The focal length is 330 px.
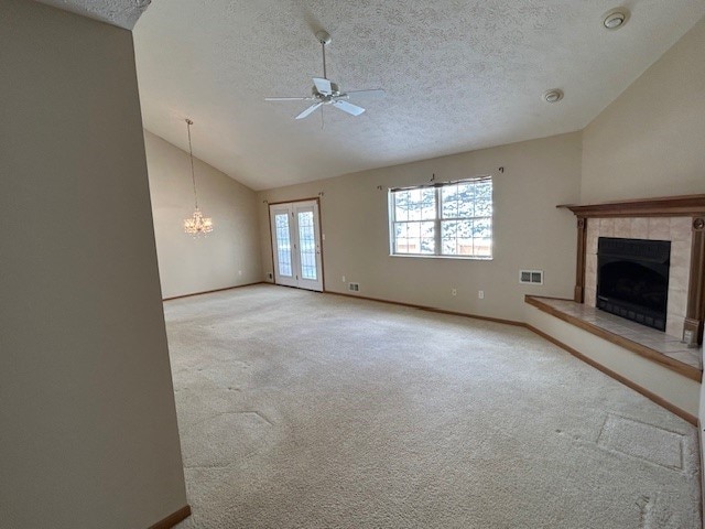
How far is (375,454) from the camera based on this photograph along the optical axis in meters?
2.13

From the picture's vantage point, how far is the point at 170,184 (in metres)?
7.02

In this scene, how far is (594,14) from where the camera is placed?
101 inches

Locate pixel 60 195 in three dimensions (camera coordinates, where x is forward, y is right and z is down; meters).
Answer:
(1.33, -1.20, -0.28)

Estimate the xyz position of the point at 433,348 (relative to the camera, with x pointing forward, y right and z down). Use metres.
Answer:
(3.88, 0.96, 1.00)

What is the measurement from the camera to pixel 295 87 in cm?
397

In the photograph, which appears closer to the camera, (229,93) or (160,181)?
(229,93)

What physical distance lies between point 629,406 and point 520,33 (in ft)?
10.6

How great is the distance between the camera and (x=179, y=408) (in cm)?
279

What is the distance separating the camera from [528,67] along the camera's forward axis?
3.18 m

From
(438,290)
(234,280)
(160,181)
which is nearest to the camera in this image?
(438,290)

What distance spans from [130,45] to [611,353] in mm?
4246

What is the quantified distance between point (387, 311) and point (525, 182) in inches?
113

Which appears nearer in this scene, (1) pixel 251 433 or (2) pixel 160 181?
(1) pixel 251 433

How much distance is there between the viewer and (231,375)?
3395mm

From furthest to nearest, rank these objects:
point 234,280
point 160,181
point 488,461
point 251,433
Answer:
point 234,280
point 160,181
point 251,433
point 488,461

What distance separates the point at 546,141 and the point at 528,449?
148 inches

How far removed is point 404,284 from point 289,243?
137 inches

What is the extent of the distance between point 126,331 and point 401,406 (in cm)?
206

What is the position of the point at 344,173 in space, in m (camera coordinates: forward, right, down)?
(6.52, -0.17, -1.82)

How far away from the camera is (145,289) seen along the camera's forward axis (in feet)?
5.16

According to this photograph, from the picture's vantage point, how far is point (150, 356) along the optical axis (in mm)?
1604

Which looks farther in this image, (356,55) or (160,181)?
(160,181)
